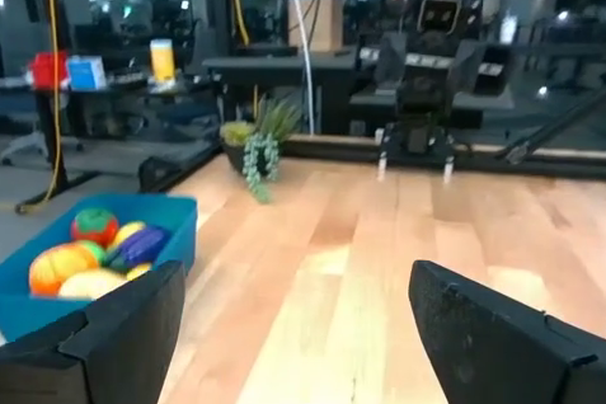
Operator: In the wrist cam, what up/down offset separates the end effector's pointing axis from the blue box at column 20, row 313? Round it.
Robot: down 0.11 m
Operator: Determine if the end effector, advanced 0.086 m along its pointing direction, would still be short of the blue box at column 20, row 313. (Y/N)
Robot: Y
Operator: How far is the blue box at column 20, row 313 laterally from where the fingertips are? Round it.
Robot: left 0.17 m
